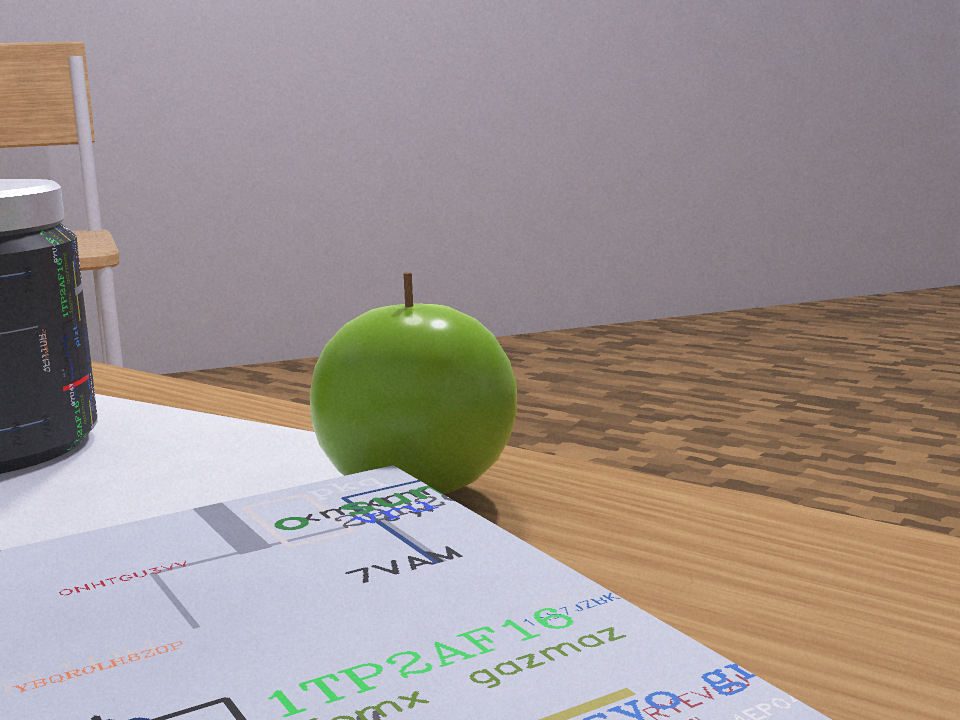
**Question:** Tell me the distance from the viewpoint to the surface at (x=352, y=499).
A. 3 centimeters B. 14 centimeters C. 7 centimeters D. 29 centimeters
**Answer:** D.

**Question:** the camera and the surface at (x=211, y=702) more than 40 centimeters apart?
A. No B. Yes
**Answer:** A.

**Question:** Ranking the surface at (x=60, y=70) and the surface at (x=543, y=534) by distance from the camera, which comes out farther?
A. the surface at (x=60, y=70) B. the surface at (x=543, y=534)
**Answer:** A.

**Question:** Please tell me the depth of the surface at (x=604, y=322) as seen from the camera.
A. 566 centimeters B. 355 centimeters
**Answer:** B.

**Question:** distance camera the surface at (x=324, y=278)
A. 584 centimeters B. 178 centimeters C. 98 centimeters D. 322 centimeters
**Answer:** D.

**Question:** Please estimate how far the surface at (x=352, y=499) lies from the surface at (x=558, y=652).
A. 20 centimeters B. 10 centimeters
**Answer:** B.

